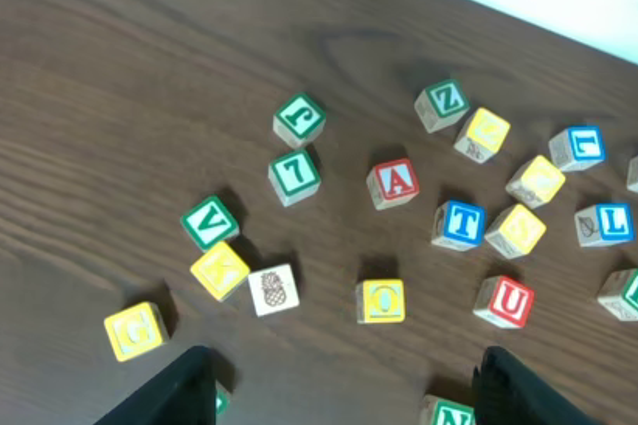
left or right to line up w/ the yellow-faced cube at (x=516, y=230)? Hmm, right.
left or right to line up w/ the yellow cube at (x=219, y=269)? Hmm, left.
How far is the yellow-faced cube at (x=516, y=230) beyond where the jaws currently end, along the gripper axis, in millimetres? Something like 272mm.
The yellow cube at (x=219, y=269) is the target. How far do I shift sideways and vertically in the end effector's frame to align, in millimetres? Go 85mm left and 127mm down.
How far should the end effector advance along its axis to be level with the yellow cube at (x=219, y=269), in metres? That'd be 0.22m.
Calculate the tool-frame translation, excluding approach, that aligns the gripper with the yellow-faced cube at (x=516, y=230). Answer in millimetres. Go 136mm right and 124mm down.
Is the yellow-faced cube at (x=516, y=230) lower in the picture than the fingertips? No.
